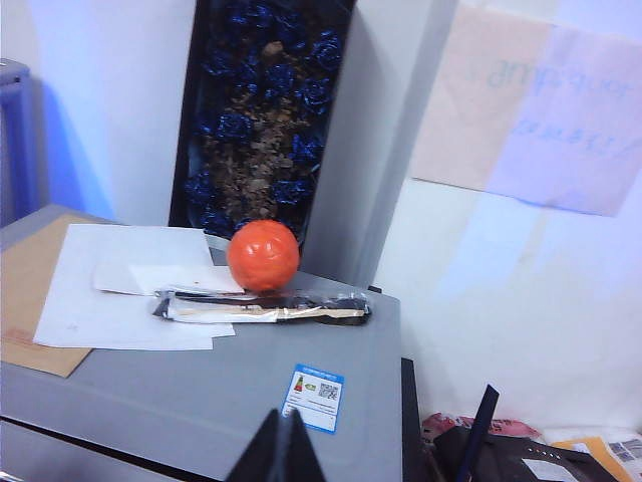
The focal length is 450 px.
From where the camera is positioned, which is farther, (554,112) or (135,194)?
(135,194)

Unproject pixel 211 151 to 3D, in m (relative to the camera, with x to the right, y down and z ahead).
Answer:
(-0.175, -0.134, 0.692)

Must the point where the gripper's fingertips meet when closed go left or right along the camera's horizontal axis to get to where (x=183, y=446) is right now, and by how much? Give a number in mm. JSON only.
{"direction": "left", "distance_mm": 89}

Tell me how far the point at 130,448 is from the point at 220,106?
1.655 feet

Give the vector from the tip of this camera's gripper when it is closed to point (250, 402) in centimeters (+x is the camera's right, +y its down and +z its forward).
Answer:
(-5.1, 9.1, 26.4)

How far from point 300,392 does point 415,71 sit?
531mm

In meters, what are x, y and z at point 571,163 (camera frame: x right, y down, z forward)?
(0.319, -0.100, 0.599)

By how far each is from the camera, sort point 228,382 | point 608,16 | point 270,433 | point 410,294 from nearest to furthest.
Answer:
point 270,433 → point 228,382 → point 608,16 → point 410,294

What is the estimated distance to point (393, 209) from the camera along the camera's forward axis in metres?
0.648

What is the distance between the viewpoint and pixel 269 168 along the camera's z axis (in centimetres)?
70.2

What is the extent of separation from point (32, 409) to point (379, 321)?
0.320 metres

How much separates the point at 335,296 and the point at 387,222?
217 mm

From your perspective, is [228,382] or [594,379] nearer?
[228,382]

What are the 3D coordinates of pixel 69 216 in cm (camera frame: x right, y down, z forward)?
(-30.4, -2.7, 54.2)

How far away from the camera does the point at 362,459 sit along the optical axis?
0.336 meters

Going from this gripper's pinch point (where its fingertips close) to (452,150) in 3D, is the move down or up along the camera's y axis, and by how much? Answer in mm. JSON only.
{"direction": "up", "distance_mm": 154}

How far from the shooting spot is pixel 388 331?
486mm

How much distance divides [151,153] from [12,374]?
55.7 centimetres

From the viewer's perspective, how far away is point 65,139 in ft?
2.689

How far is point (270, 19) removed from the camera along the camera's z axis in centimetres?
66.5

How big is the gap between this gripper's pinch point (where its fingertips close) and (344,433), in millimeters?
282

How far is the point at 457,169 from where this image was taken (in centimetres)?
61.0

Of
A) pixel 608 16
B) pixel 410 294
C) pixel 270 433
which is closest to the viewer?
pixel 270 433

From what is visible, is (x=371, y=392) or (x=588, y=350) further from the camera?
(x=588, y=350)

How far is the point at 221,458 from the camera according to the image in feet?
1.023

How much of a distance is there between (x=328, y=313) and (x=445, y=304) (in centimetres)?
29.9

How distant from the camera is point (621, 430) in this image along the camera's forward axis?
0.788m
